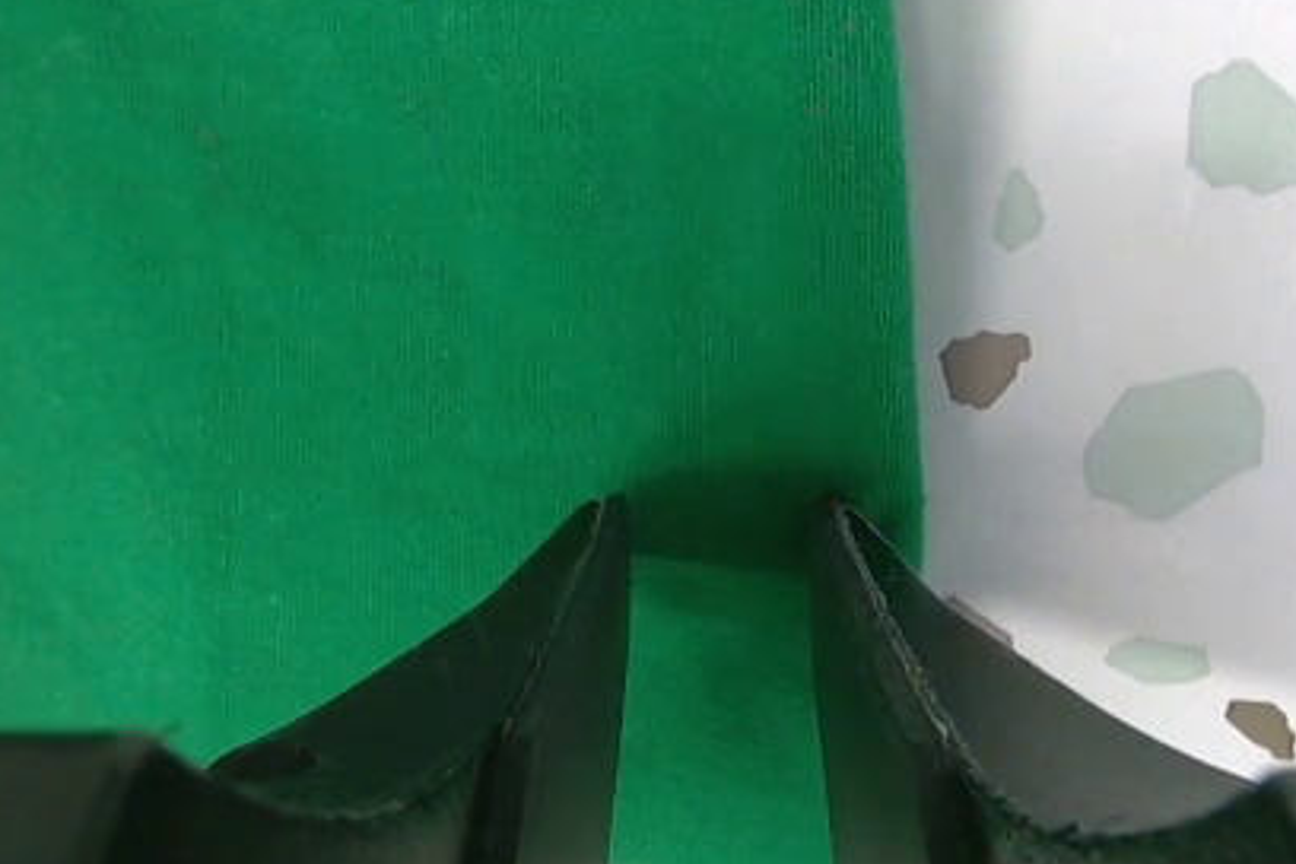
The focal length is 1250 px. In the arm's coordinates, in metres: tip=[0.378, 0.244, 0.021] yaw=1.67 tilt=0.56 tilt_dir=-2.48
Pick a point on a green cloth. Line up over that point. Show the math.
Green cloth: at (297, 115)
Spot straight below the gripper: (715, 531)
Error right in the picture ≈ -0.051 m
Error up in the picture ≈ 0.047 m
Picture right, in the arm's axes = (cos(yaw), sin(yaw)) = (cos(1.67), sin(1.67)) = (-0.099, 0.995)
Picture up, in the arm's axes = (-sin(yaw), cos(yaw)) = (-0.995, -0.099)
Move = error right × picture right + error up × picture up = -0.051 × (-0.099, 0.995) + 0.047 × (-0.995, -0.099) = (-0.042, -0.055) m
Goal = tip + move = (0.378, 0.244) + (-0.042, -0.055) = (0.336, 0.189) m
Length of the move = √((-0.042)² + (-0.055)²) = 0.069 m
Lined up before the move (within 0.02 m)? 0.069 ≥ 0.02, so no
